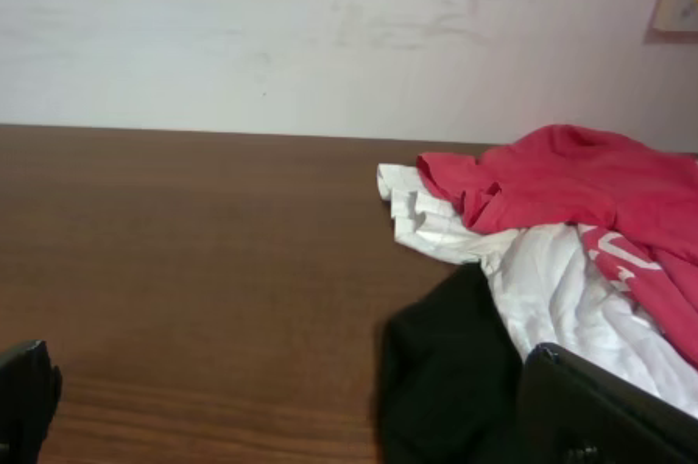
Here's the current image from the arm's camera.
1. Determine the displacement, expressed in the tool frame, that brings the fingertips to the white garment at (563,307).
It's 17.7 cm to the right, 13.7 cm down and 19.2 cm forward.
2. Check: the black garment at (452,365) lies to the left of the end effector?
no
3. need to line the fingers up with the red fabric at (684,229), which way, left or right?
The answer is right.
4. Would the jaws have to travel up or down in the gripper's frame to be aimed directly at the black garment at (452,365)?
For pointing at the black garment at (452,365), the required vertical shift in the end effector's frame is down.
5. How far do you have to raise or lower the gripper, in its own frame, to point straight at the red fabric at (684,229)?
In the gripper frame, the vertical correction needed to align with the red fabric at (684,229) is 11.1 cm down.
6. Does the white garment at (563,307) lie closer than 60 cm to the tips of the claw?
yes
